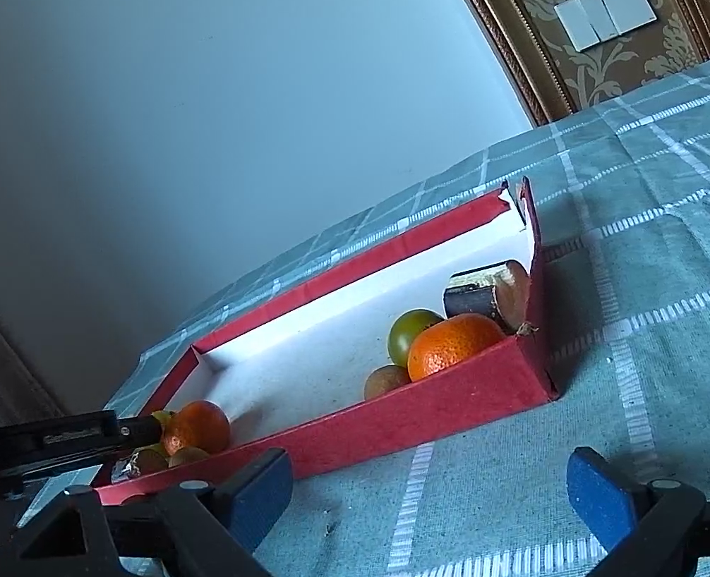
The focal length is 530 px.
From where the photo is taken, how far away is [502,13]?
2.465 ft

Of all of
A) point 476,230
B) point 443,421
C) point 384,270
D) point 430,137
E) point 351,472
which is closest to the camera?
point 443,421

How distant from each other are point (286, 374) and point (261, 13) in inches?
29.34

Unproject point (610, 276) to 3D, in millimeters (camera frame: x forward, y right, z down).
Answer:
(245, 128, -7)

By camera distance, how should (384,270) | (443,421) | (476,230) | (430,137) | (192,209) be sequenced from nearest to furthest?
(443,421)
(476,230)
(384,270)
(430,137)
(192,209)

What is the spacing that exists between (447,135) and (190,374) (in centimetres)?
64.9

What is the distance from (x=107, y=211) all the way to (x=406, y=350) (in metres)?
0.941

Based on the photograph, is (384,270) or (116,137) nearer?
(384,270)

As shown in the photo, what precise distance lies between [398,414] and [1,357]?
121.8cm

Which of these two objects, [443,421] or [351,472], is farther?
[351,472]

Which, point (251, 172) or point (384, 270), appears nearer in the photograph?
point (384, 270)

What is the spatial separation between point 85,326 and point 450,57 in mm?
935

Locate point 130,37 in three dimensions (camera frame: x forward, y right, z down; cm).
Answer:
(88.0, -44.8, -48.7)

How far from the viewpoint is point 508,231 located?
35.1 cm

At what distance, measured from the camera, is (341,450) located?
0.750 feet

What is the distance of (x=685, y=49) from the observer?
741 mm

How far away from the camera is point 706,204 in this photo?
0.245 metres

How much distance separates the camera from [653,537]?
0.064 metres

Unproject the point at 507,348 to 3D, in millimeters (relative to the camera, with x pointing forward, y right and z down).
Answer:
(186, 55, 22)

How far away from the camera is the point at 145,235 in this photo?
1.010 m

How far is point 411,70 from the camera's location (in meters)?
0.872

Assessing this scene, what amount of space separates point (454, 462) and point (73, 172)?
1.048 metres

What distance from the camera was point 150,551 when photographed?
0.085 meters
